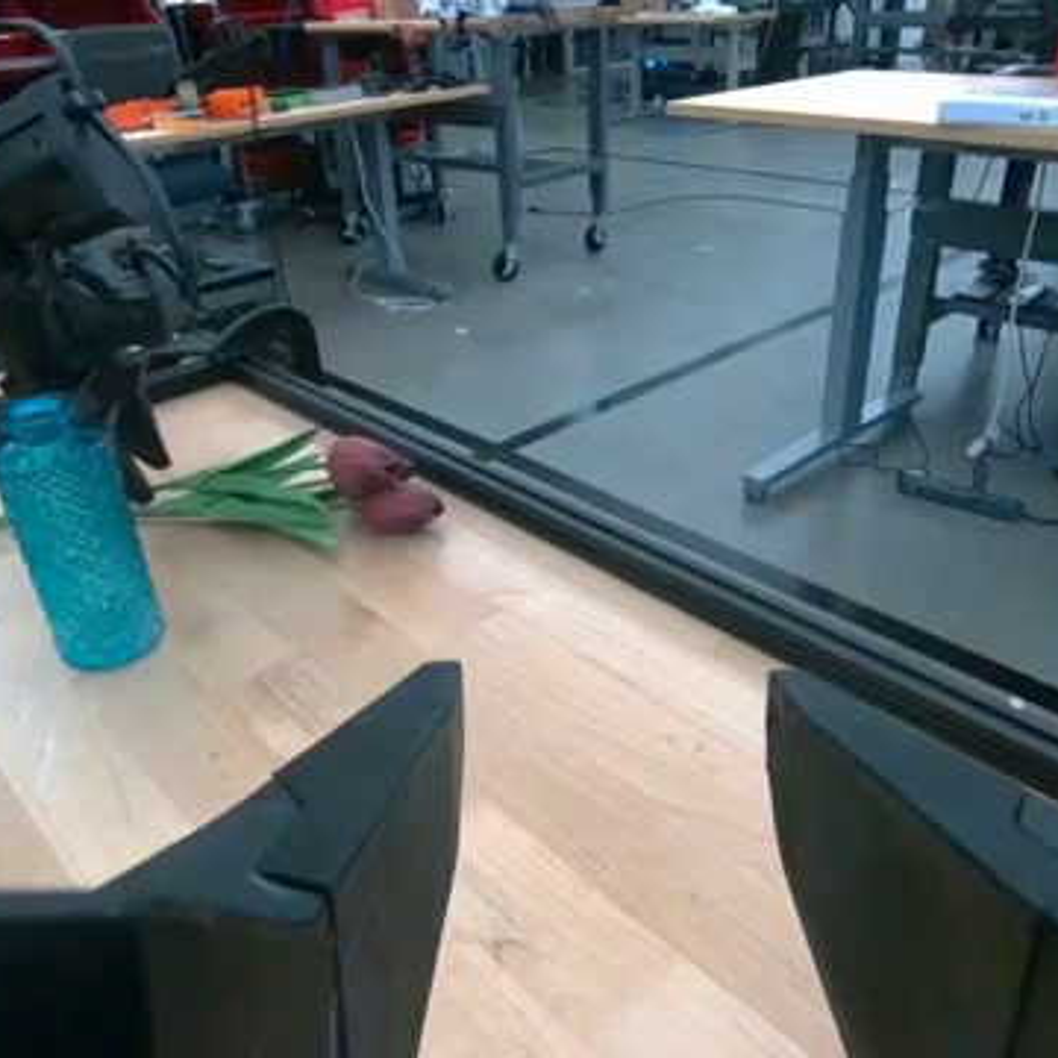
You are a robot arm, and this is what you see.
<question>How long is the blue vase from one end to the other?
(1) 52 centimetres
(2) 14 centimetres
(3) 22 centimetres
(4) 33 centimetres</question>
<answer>2</answer>
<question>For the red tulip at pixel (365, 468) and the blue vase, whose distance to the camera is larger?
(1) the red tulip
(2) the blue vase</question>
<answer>1</answer>
